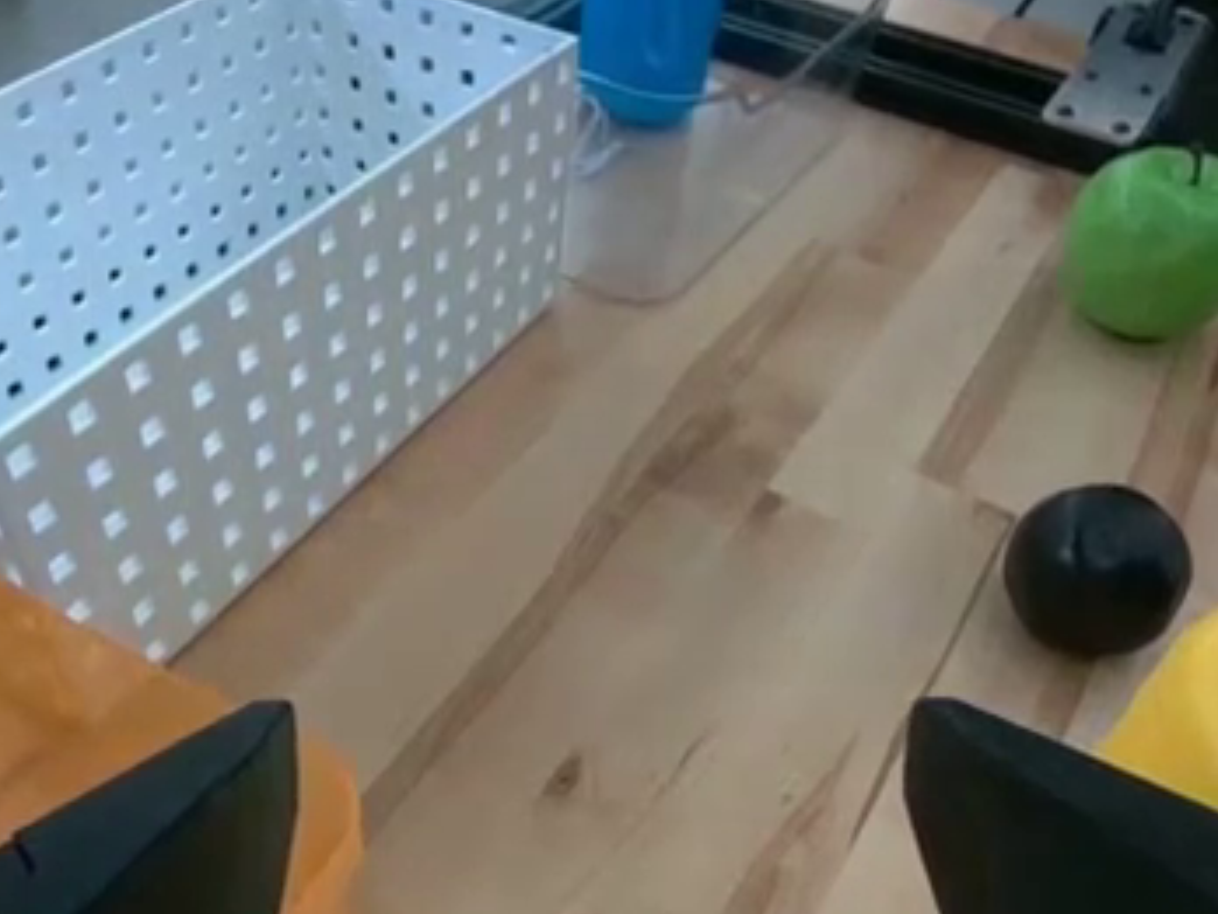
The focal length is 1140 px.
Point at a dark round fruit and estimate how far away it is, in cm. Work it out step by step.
Location: (1100, 548)
Edges: (1032, 507), (1156, 631)
Size in pixels = sqrt((1156 - 1032)**2 + (631 - 507)**2) = 175 px
Physical size ~ 5.5 cm
Depth = focal length * physical size / size in pixels = 1140 * 5.5 / 175 = 35.8 cm
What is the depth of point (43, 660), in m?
0.333
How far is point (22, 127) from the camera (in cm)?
39.9
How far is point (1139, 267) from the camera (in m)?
0.484
